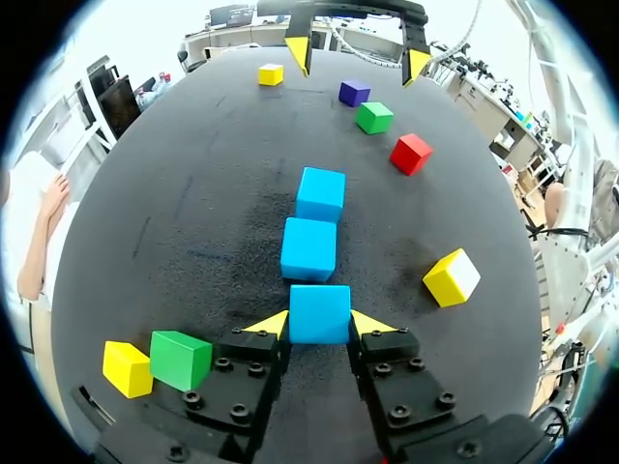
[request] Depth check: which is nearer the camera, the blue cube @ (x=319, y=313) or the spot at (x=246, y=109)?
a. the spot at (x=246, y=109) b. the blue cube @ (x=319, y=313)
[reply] b
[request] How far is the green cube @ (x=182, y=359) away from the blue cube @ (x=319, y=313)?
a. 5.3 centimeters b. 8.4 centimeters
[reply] b
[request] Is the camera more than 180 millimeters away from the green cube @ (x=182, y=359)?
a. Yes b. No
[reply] b
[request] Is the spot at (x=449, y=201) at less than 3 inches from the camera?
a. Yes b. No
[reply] b
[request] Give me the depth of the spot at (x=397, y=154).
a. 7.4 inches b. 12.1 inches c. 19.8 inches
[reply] a
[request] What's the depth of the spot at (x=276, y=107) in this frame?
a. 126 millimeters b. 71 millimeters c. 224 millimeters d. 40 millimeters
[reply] c
